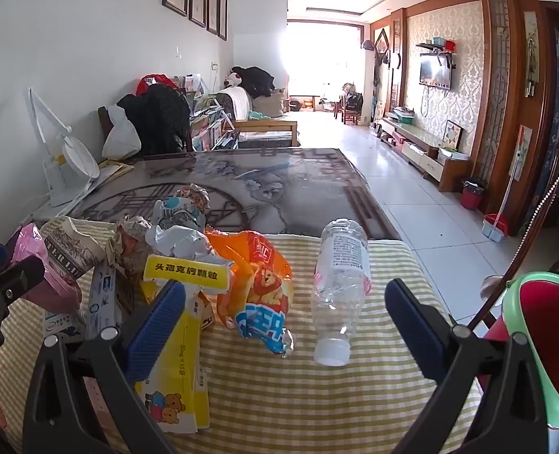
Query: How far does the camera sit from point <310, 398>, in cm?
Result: About 17.3 centimeters
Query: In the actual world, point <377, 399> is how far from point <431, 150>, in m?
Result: About 2.836 meters
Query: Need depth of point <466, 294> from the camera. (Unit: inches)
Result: About 42.7 inches
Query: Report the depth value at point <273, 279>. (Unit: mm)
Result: About 210 millimeters
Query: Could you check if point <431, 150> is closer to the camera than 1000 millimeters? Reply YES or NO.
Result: NO
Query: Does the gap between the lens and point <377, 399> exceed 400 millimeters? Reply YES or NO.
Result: NO
